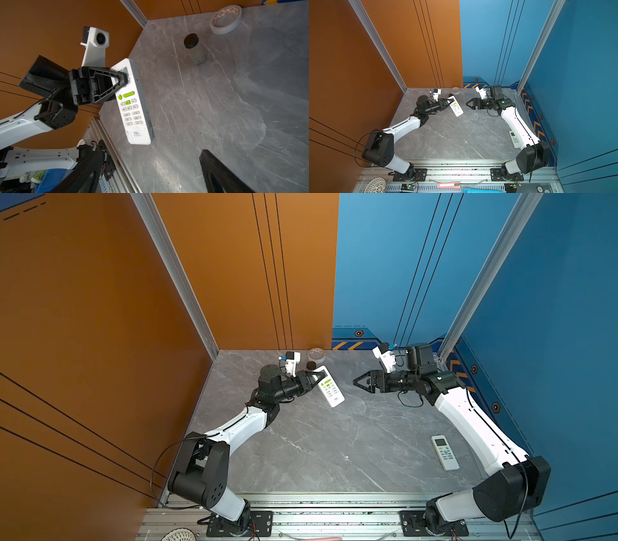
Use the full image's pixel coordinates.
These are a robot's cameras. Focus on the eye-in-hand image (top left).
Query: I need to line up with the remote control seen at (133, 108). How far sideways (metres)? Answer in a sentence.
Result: Laterally, the remote control seen at (133, 108) lies away from the gripper tips by 0.027 m to the left.
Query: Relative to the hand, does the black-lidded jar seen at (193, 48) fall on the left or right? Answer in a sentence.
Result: Aligning the TCP with the black-lidded jar seen at (193, 48) requires a shift to the right.
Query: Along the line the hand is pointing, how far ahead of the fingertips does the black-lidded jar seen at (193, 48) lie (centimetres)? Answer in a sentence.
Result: Looking down the gripper's axis, the fingertips are behind the black-lidded jar seen at (193, 48) by 30.0 cm.
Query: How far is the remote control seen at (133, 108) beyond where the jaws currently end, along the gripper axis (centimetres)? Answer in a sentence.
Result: The forward distance from the fingertips along the approach axis to the remote control seen at (133, 108) is 9.1 cm.
